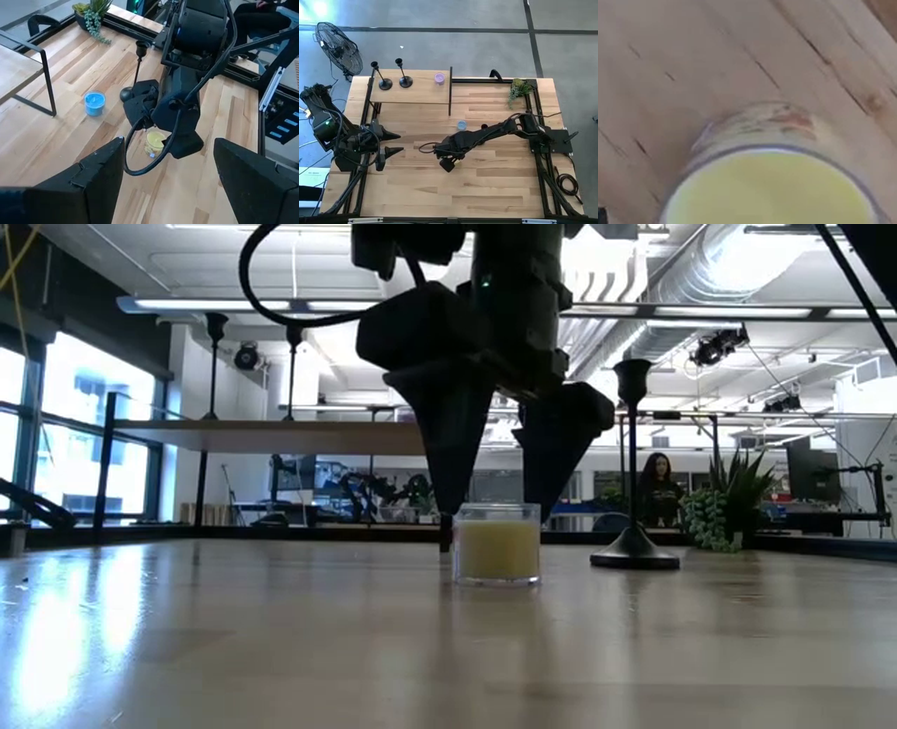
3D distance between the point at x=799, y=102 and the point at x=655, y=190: 2 inches
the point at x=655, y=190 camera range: 6 inches
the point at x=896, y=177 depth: 6 inches
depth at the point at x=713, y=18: 5 inches
